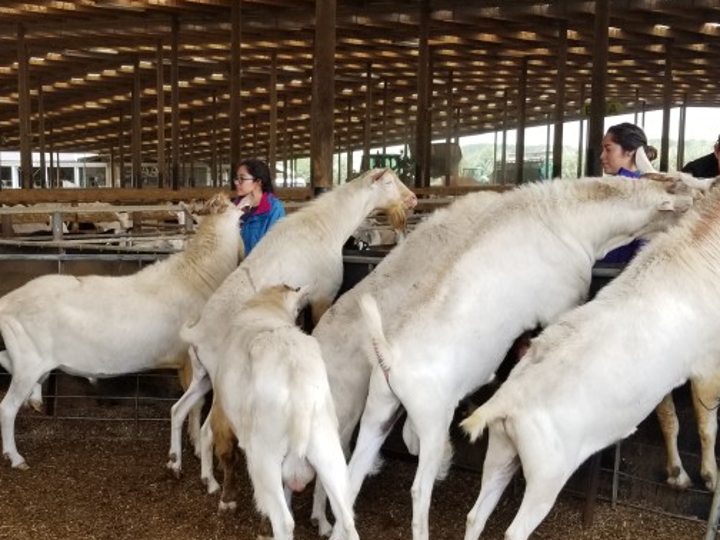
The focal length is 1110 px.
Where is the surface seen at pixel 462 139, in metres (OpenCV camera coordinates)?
(4.94, -6.33, 56.06)

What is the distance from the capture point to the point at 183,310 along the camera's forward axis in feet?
24.3

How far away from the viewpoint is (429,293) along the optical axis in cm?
558

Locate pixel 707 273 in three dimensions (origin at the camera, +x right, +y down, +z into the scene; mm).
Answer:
(1646, 27, 5463)

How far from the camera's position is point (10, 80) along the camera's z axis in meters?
39.6

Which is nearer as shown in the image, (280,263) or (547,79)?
(280,263)

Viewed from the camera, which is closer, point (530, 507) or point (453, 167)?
point (530, 507)

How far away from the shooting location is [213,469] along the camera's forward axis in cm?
692

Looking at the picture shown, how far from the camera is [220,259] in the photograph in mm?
7646

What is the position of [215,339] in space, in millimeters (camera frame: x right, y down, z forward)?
(-835, 399, 6364)

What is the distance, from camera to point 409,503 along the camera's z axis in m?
6.57

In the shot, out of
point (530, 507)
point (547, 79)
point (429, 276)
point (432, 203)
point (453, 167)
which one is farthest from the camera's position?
point (547, 79)

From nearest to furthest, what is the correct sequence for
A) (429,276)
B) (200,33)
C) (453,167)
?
(429,276) → (200,33) → (453,167)

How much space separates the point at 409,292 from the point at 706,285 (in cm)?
143

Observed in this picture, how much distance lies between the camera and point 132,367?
24.3 feet

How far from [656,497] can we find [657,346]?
1323mm

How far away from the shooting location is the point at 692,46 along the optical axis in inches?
1267

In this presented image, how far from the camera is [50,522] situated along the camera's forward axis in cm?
601

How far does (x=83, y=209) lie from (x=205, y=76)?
27870 millimetres

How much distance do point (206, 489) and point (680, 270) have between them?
10.0ft

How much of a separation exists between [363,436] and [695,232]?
6.20ft

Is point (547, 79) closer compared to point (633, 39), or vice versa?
point (633, 39)

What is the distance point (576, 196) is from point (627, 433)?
1.43m
